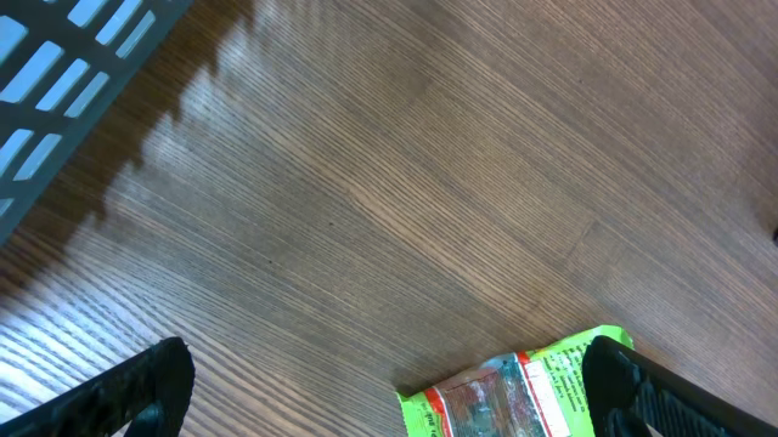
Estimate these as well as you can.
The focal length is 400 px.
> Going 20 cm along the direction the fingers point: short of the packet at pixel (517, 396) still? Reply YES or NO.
NO.
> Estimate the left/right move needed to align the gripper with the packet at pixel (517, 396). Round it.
9 cm right.
